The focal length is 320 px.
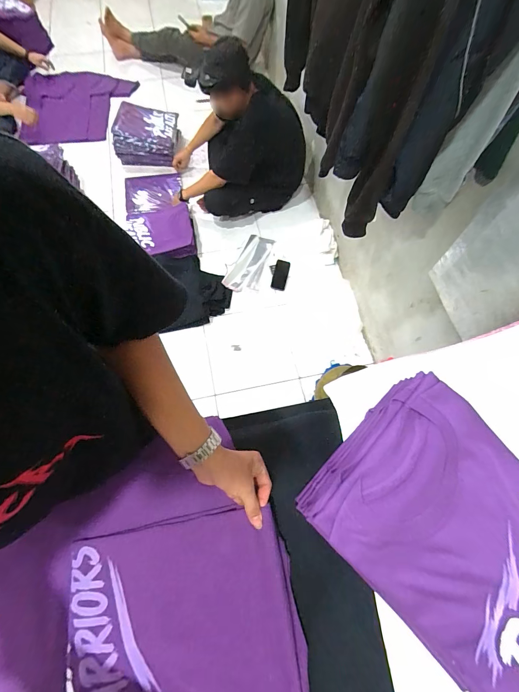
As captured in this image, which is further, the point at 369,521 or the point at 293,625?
the point at 293,625

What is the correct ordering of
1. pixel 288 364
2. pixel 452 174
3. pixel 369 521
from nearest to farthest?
pixel 369 521 → pixel 452 174 → pixel 288 364

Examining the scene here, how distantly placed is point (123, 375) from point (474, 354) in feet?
2.27

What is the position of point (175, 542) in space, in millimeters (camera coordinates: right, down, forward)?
(-134, 313, 508)

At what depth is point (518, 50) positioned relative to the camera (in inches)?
20.85

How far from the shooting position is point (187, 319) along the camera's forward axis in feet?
5.01

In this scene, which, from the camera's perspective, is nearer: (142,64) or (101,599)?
(101,599)

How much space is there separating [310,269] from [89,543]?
4.791ft

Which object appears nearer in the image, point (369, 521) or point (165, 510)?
point (369, 521)

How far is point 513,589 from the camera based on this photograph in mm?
379

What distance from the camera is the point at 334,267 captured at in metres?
1.65

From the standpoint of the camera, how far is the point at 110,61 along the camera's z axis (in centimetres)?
195.7

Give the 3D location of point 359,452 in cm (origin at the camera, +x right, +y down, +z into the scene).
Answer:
(14.2, 15.3, 45.5)

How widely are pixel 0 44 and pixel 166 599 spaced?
9.038 ft

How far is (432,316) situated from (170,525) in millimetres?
975

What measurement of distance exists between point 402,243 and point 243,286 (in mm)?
759

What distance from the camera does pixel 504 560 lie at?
0.39 m

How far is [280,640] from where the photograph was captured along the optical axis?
1.497 feet

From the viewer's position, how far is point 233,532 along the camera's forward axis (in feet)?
1.68

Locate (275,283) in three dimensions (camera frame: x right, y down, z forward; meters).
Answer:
(0.084, -0.320, 1.636)

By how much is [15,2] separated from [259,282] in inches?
80.41

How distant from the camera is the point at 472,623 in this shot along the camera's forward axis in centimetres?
38.3

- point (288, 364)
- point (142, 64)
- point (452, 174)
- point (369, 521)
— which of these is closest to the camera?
point (369, 521)
